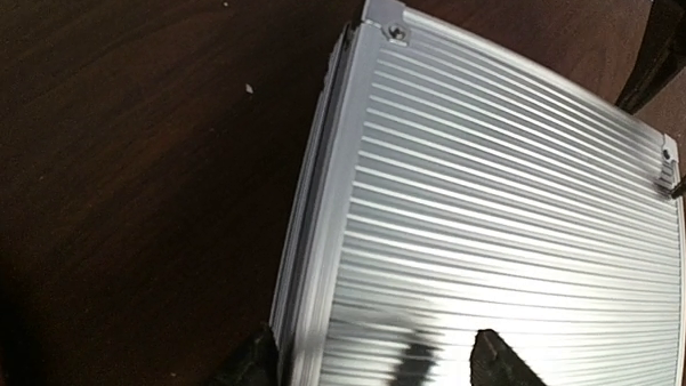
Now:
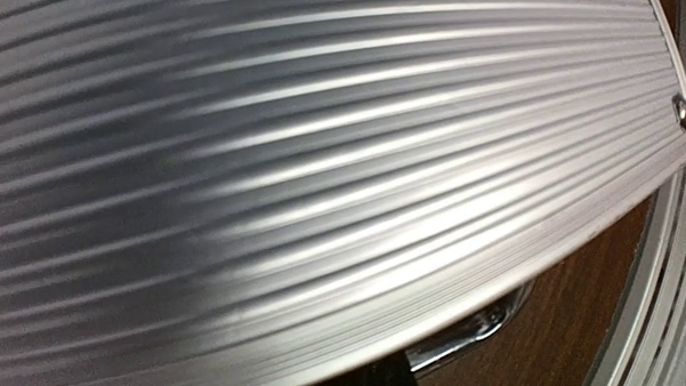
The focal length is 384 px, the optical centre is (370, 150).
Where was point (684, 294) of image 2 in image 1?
out of view
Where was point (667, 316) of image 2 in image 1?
out of view
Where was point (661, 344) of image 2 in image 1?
out of view
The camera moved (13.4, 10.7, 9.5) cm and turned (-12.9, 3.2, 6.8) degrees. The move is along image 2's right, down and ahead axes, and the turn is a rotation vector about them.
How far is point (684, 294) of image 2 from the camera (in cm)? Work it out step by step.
Match in image 1: out of view, so can't triangulate
Depth by eye ~ 17.4 cm
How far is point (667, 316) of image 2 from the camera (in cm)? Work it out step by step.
Match in image 1: out of view, so can't triangulate
Depth by eye ~ 16.4 cm
